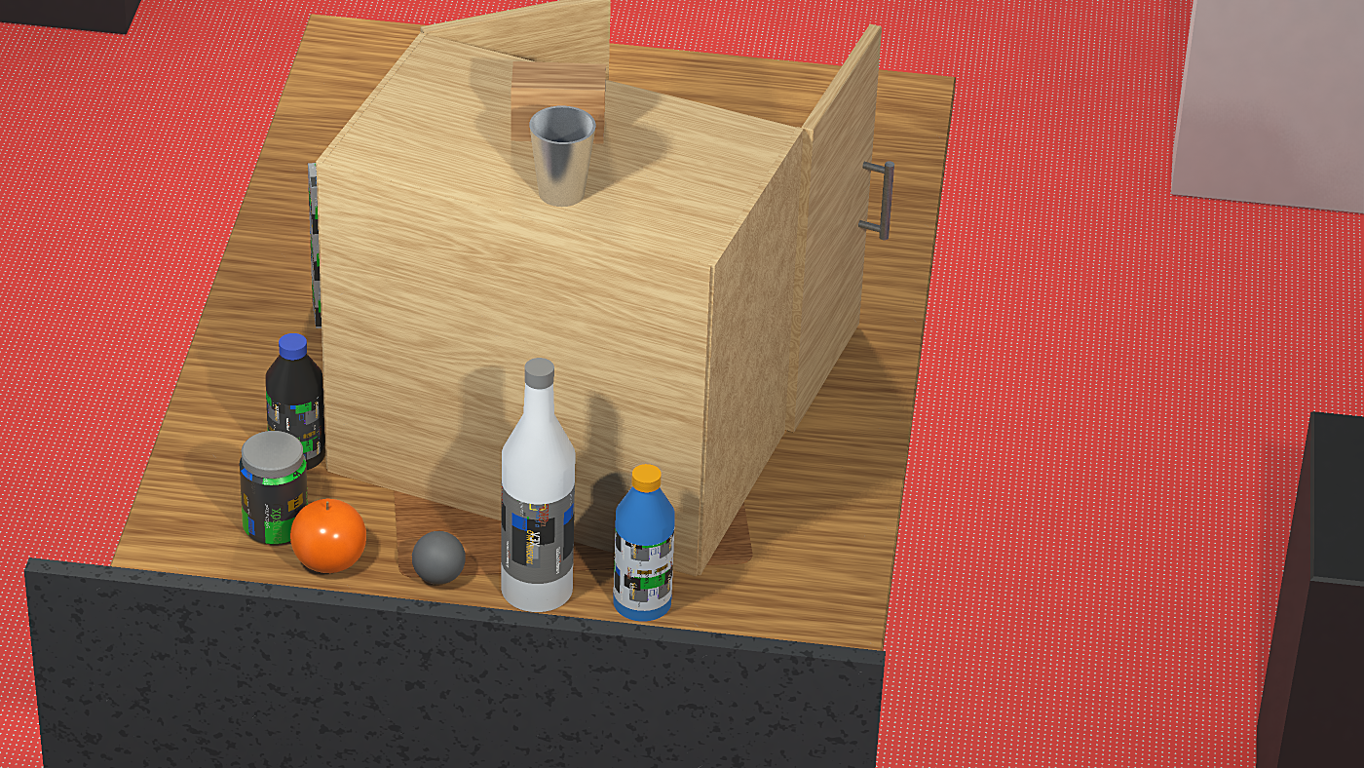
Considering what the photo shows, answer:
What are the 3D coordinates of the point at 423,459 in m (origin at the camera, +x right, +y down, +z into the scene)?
(-0.279, 0.082, 4.238)

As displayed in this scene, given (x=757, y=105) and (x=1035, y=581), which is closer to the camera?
(x=757, y=105)

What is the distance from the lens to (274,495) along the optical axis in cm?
415.8

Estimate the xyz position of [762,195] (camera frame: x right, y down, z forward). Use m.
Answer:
(0.083, -0.194, 4.032)

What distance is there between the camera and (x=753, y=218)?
4023 mm

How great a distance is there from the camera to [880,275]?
4613 mm

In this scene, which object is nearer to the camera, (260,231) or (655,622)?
(655,622)

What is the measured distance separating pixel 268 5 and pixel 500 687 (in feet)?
9.272

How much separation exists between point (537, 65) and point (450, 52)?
16.7 centimetres

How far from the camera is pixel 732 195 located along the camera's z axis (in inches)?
158.42

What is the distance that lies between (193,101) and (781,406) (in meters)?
2.171

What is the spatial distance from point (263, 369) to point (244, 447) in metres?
0.288

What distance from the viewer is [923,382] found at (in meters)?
5.763

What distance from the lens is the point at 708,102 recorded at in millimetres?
4877

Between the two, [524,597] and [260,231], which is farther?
[260,231]

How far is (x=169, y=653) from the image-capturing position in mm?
3887

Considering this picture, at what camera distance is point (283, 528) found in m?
4.189

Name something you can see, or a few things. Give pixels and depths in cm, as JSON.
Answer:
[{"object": "bottle", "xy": [297, 398], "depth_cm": 423.9}]
